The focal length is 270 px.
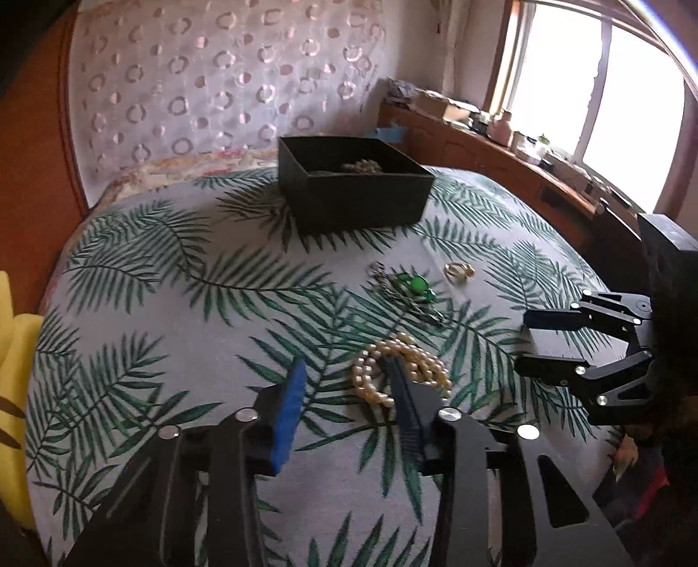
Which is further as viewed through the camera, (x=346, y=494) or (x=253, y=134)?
(x=253, y=134)

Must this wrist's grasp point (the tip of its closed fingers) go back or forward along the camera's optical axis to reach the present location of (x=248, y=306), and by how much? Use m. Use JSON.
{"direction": "forward", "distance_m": 0.038}

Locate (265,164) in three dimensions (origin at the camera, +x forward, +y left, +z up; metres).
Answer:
(1.050, 0.370, 0.588)

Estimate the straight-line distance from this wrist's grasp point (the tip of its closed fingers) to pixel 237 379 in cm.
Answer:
6.2

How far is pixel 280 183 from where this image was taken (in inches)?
11.00

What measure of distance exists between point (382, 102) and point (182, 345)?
2392 mm

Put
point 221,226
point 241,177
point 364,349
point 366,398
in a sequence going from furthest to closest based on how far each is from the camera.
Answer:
point 241,177
point 221,226
point 364,349
point 366,398

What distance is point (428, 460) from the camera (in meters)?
0.06

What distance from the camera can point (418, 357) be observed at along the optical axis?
0.15 metres

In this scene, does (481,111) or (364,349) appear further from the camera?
(481,111)

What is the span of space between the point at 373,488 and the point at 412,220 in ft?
0.77

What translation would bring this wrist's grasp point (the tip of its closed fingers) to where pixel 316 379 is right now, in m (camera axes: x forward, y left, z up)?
(0.012, 0.018, -0.011)

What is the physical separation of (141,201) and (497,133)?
71.81 inches

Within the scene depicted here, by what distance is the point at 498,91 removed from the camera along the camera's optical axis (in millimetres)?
1294

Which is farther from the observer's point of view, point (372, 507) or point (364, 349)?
point (364, 349)

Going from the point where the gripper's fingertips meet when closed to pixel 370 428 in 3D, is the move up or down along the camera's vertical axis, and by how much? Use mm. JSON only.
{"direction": "down", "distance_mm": 33}

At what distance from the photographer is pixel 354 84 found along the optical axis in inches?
63.33

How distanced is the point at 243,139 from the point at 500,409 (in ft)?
7.00

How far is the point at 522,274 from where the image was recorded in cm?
24.2

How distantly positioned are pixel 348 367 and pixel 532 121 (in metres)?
2.11

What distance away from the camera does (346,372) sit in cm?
14.8

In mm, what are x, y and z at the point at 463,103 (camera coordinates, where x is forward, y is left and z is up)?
(1368, -785, 1328)

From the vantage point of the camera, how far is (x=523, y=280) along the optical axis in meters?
0.23

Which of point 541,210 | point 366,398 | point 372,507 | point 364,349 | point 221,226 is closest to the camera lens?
point 372,507

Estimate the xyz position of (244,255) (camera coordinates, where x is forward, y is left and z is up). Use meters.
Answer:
(0.201, 0.083, 0.033)

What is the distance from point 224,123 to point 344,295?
2.00 m

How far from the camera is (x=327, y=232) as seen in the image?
0.23 metres
